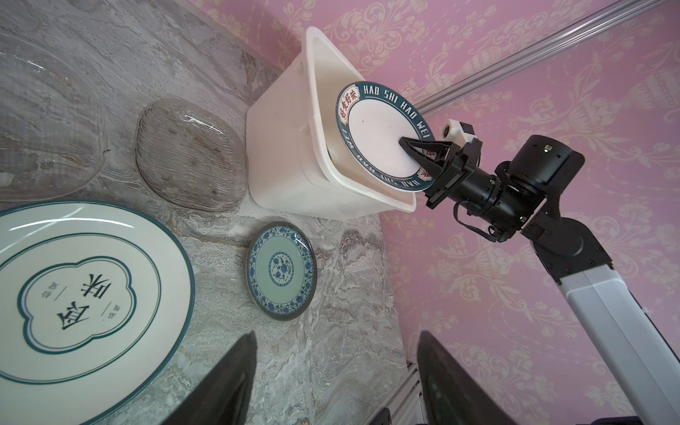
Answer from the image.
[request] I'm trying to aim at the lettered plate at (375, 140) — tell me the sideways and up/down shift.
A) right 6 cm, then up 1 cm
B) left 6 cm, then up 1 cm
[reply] A
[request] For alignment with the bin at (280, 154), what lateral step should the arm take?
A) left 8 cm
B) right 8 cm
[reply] A
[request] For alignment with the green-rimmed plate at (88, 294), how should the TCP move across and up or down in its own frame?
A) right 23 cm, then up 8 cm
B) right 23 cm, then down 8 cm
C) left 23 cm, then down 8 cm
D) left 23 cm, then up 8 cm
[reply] C
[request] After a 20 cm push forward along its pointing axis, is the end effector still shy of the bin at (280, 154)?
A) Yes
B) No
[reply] A
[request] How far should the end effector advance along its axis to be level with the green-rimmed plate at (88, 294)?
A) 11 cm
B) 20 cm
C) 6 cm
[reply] A
